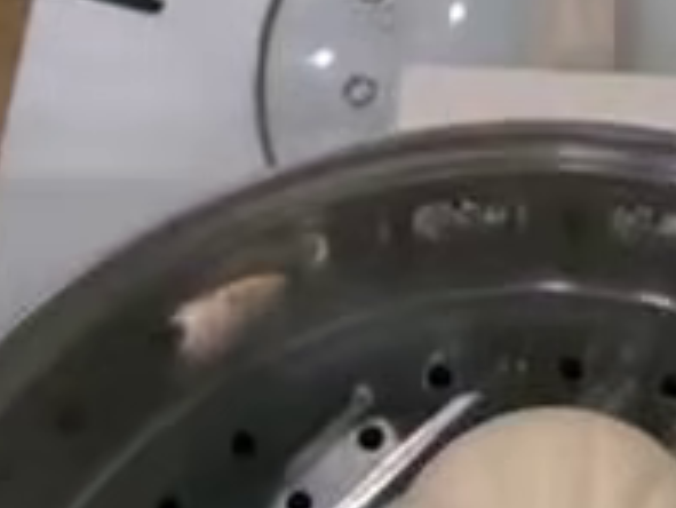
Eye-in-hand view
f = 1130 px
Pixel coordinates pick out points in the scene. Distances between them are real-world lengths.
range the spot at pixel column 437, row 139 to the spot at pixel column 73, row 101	0.33m
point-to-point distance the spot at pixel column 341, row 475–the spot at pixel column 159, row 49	0.31m
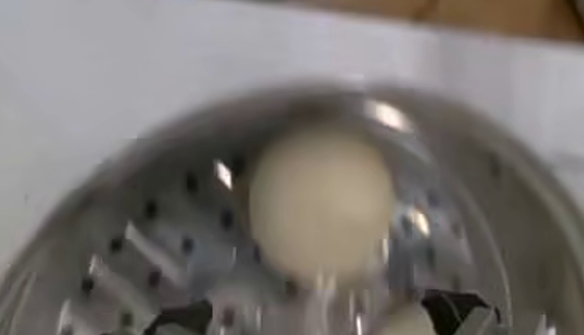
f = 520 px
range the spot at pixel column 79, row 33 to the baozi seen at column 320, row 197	0.24m
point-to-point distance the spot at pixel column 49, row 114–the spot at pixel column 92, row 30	0.07m
